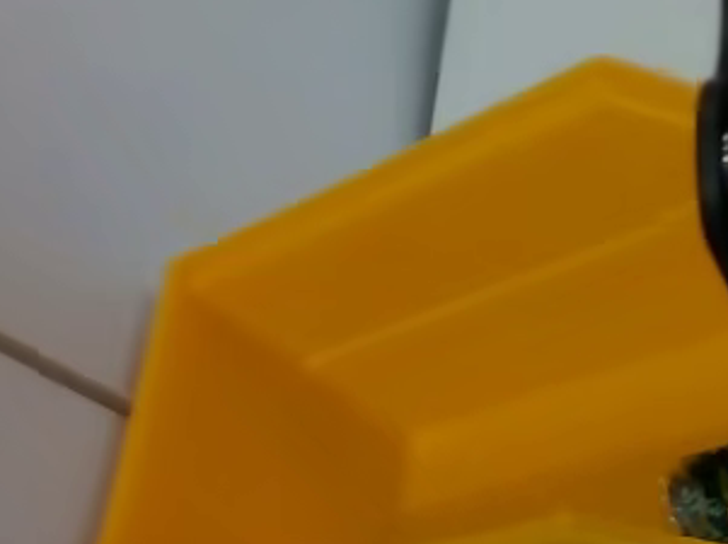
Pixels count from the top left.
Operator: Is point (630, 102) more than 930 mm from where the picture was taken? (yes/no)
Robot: no
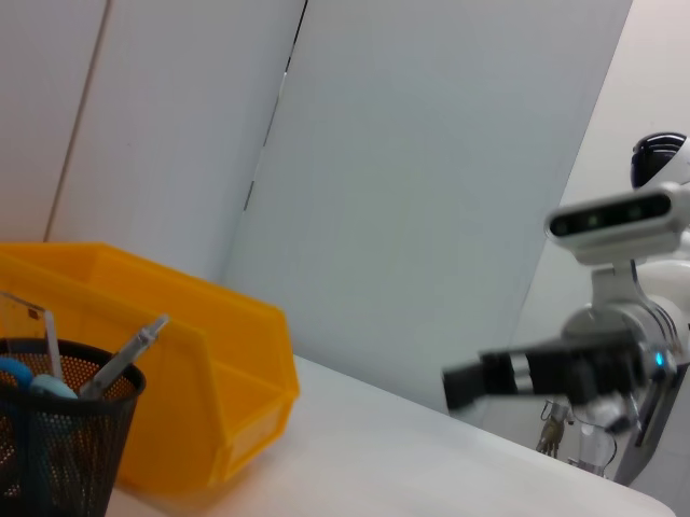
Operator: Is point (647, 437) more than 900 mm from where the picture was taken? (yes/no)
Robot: yes
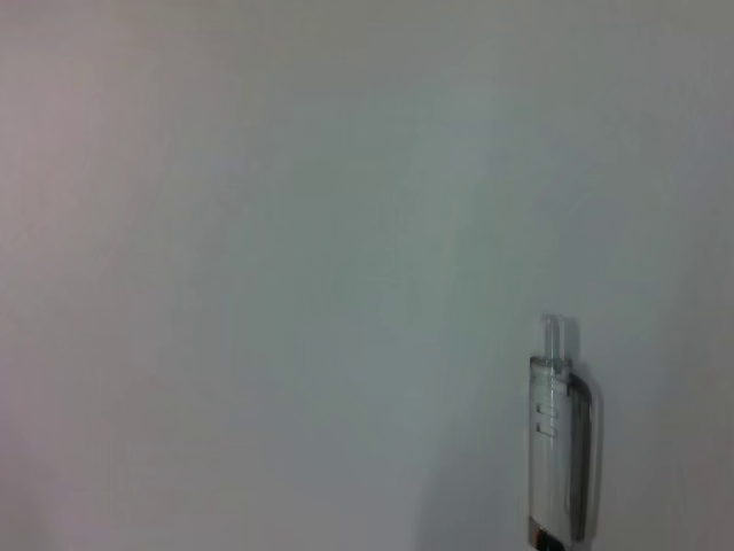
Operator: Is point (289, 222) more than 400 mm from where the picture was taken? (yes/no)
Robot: no
